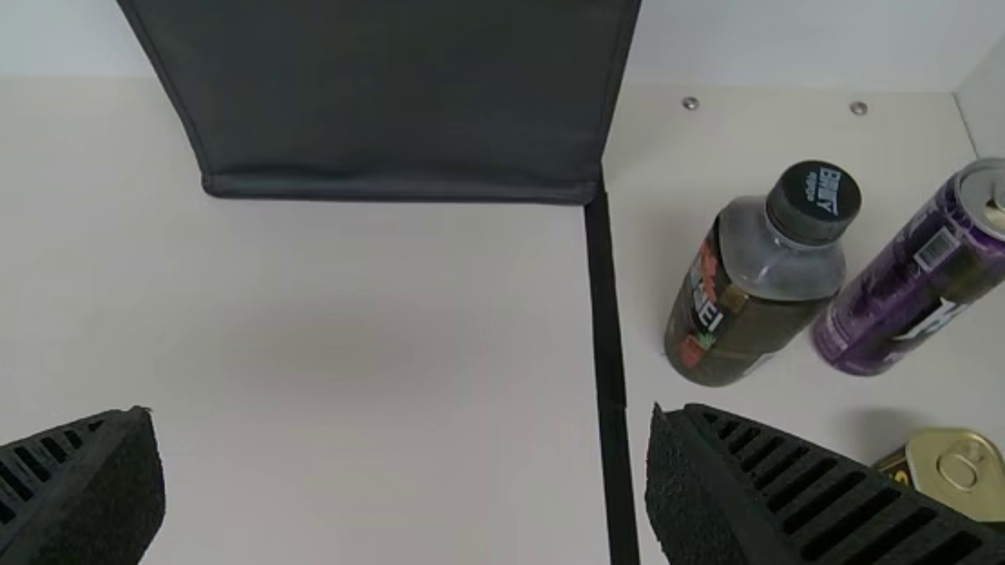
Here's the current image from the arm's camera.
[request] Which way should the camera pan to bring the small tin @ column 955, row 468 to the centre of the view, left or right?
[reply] Right.
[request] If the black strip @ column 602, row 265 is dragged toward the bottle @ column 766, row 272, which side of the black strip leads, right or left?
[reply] Right.
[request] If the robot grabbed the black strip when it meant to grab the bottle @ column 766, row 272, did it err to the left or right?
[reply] Left.
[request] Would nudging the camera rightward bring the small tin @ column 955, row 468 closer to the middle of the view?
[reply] Yes.
